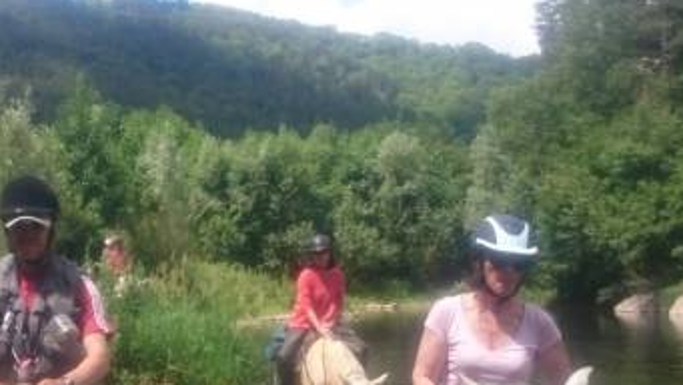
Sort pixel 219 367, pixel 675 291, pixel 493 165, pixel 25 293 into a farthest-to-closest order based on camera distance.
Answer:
pixel 493 165 > pixel 675 291 > pixel 219 367 > pixel 25 293

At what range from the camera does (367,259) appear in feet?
203

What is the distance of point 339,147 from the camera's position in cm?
7110

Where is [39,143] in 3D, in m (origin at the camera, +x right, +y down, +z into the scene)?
(-8.07, -1.34, 28.31)

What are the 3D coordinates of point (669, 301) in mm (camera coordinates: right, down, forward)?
(13386, 4593, 46669)

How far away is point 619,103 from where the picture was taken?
220 feet

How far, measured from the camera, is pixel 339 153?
2698 inches

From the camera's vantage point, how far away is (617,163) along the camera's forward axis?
53544 mm

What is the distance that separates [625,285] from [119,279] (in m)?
36.9

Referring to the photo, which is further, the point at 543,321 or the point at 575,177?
the point at 575,177

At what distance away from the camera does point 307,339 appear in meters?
12.9

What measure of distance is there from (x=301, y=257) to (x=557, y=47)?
63373mm

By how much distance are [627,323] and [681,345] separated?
10878mm

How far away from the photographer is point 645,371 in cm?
2350

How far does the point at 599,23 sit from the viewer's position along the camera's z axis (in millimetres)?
69710

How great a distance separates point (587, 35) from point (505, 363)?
6720 cm

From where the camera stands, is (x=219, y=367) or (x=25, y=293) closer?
(x=25, y=293)

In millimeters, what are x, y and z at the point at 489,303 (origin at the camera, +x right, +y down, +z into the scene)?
(720, 553, 5446)

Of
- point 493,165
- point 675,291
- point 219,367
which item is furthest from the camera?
point 493,165

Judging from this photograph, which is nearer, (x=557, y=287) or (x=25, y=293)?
(x=25, y=293)

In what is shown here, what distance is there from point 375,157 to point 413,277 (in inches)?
299

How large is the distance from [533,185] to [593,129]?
579cm

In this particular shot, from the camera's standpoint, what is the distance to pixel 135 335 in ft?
53.7
